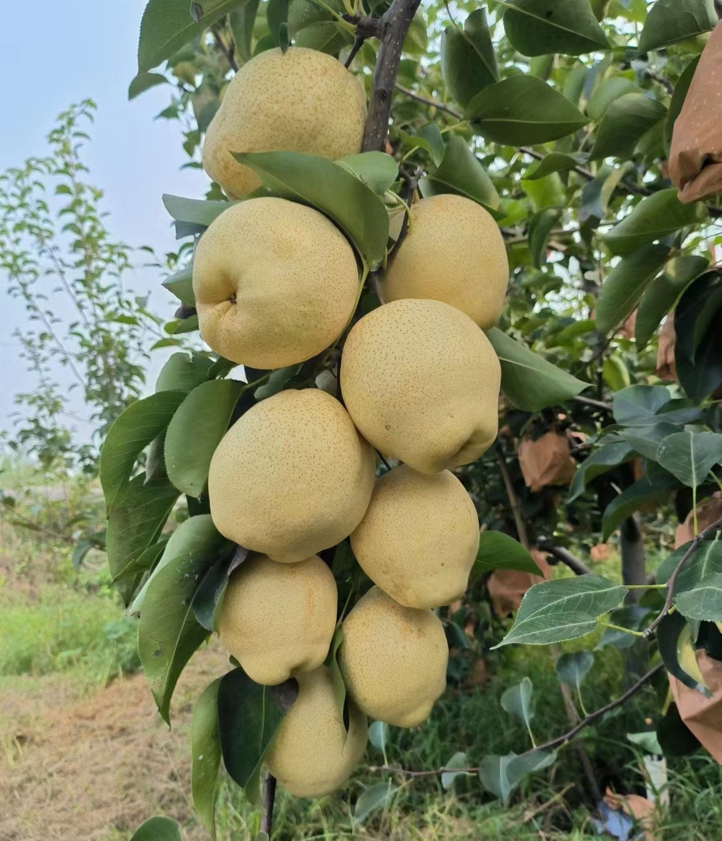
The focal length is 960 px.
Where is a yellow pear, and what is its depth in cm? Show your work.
Pixel: (422, 384)
Edges: (378, 308), (468, 461)
Span in pixels = sqrt((468 - 378)^2 + (461 - 308)^2) = 178 px
True span ≈ 8.3 cm
Distance from the camera = focal length * true span / span in pixels = 960 * 8.3 / 178 = 44.8 cm
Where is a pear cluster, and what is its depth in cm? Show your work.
Pixel: (340, 431)
Edges: (325, 57), (345, 779)
Span in pixels = sqrt((345 - 325)^2 + (779 - 57)^2) = 722 px
True span ≈ 35.0 cm
Distance from the camera = focal length * true span / span in pixels = 960 * 35.0 / 722 = 46.5 cm
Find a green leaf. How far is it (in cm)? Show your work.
Pixel: (170, 626)
Edges: (162, 717), (182, 555)
Span in pixels = sqrt((182 - 162)^2 + (717 - 555)^2) = 163 px
True span ≈ 8.2 cm
Distance from the camera = focal length * true span / span in pixels = 960 * 8.2 / 163 = 48.3 cm
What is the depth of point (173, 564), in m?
0.473
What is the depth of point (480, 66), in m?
0.581
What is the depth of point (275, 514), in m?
0.434
